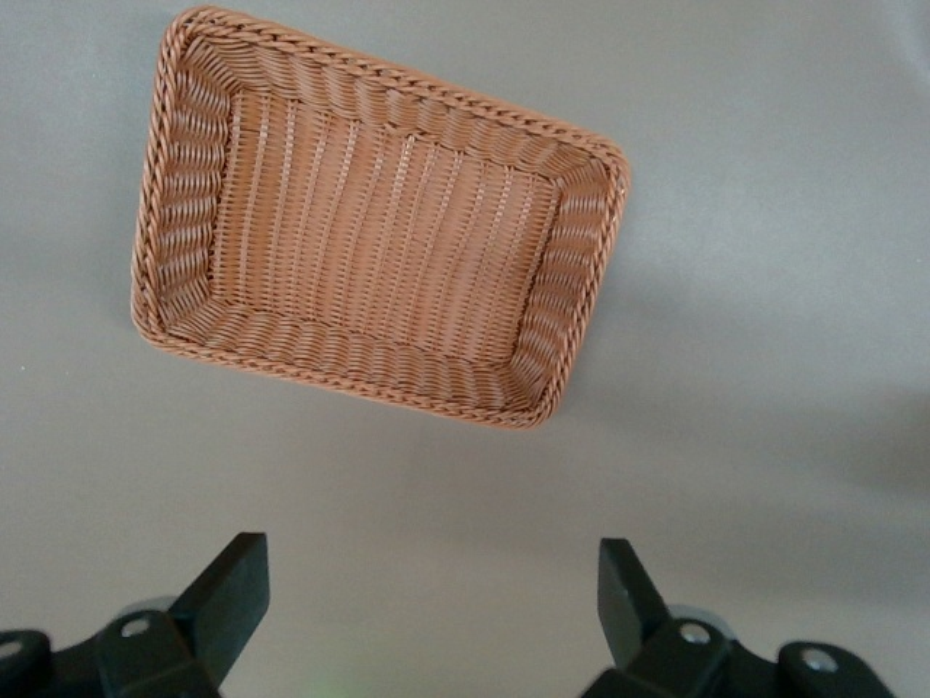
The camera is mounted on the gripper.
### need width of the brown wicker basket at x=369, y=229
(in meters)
0.243 meters

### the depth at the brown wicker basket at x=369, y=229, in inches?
18.7 inches

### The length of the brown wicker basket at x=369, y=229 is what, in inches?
13.5 inches

